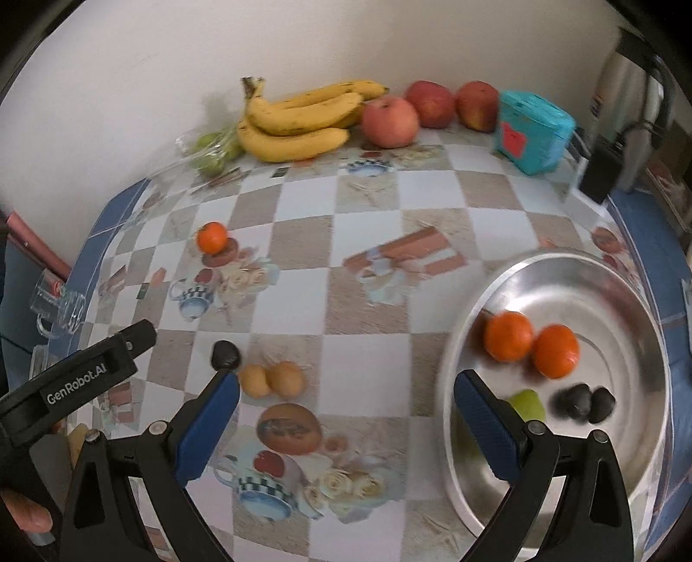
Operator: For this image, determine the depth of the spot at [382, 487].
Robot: Around 5.8 inches
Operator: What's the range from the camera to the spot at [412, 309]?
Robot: Around 8.0 inches
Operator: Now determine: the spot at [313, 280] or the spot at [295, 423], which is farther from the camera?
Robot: The spot at [313, 280]
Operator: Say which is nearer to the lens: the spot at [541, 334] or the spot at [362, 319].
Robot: The spot at [541, 334]
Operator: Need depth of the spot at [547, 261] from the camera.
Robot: Around 6.4 inches
